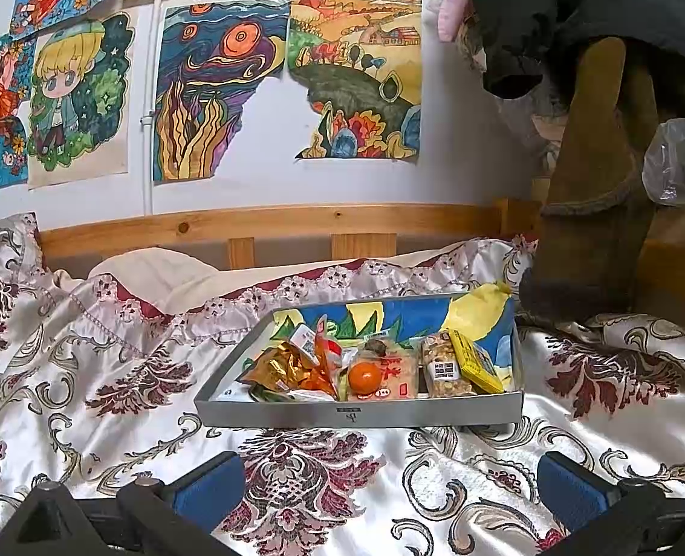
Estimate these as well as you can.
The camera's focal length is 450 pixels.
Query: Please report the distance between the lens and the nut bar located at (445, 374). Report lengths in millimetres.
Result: 433 millimeters.
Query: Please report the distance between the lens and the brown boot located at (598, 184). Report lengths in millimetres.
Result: 424 millimeters.
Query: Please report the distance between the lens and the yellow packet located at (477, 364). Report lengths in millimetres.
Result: 431 millimeters.
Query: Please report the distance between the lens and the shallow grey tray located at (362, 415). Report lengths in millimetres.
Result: 421 millimeters.
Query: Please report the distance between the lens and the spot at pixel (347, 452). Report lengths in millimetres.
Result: 375 millimeters.
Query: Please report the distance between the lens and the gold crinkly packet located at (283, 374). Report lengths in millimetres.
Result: 479 millimeters.
